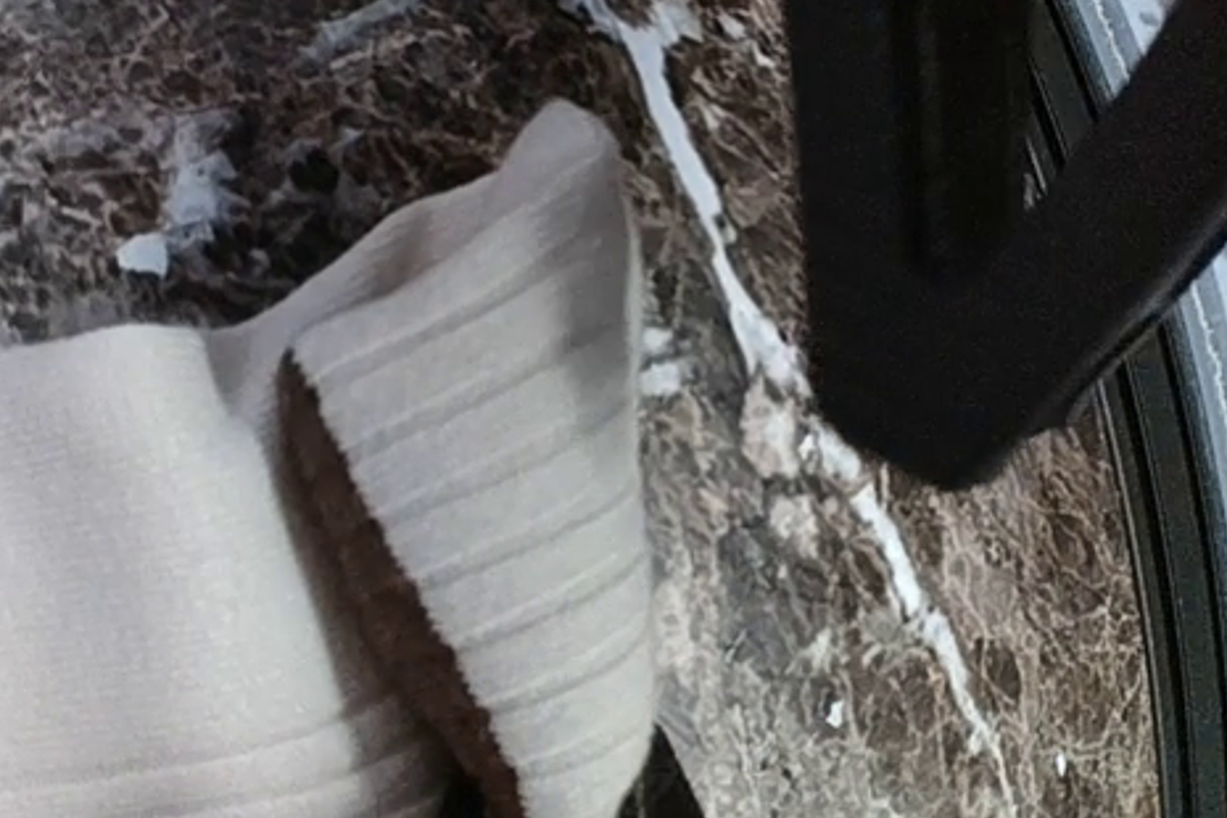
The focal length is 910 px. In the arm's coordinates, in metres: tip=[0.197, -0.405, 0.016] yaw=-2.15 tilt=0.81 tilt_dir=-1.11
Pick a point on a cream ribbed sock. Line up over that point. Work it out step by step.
Cream ribbed sock: at (51, 668)
Going straight down, the gripper lands at: (532, 745)
Gap right in the picture ≈ -0.055 m
Gap up in the picture ≈ 0.012 m
Picture right, in the arm's axes = (cos(yaw), sin(yaw)) = (cos(-2.15), sin(-2.15)) = (-0.547, -0.837)
Picture up, in the arm's axes = (-sin(yaw), cos(yaw)) = (0.837, -0.547)
Move = gap right * picture right + gap up * picture up = -0.055 * (-0.547, -0.837) + 0.012 * (0.837, -0.547) = (0.040, 0.039) m
Goal = tip + move = (0.197, -0.405) + (0.040, 0.039) = (0.237, -0.366) m
Length of the move = sqrt(0.040^2 + 0.039^2) = 0.056 m
Already lined up (within 0.02 m)? 0.056 >= 0.02, so no
